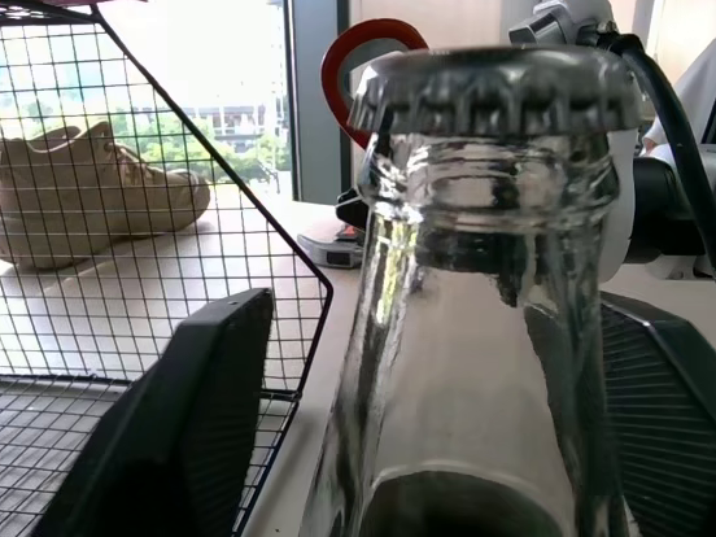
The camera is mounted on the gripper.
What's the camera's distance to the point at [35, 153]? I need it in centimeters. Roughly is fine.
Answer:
49cm
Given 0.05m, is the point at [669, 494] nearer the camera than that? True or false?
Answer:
false
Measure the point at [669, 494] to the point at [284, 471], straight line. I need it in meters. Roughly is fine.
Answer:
0.20m
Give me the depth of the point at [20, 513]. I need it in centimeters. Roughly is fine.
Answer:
22cm
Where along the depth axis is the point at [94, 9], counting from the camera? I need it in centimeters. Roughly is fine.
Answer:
22cm
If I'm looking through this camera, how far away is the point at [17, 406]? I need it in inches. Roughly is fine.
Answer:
11in
